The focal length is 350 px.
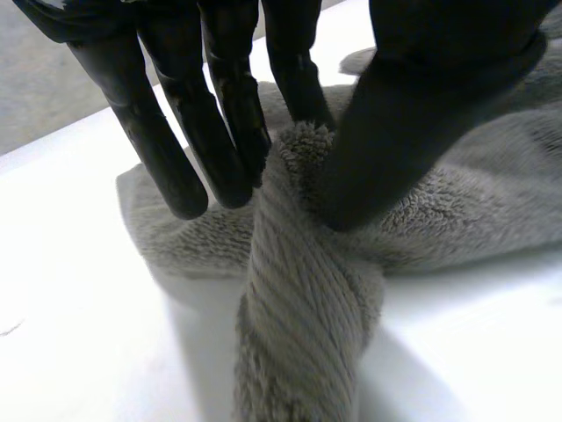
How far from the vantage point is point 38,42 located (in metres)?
0.61

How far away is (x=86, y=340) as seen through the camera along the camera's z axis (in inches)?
8.65

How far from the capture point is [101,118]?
64.2 centimetres

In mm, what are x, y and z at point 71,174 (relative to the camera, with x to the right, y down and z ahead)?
(-278, -52, 452)

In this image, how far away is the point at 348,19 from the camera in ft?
2.33

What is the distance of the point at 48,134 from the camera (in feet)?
2.21

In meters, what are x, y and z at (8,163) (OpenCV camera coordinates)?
(-0.472, -0.086, 0.589)

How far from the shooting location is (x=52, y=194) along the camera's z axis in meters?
0.42

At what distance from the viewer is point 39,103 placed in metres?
0.65

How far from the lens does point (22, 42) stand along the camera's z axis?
602 millimetres

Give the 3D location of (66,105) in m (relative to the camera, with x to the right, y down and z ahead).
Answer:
(-0.424, -0.212, 0.672)

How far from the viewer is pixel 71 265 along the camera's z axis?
279mm
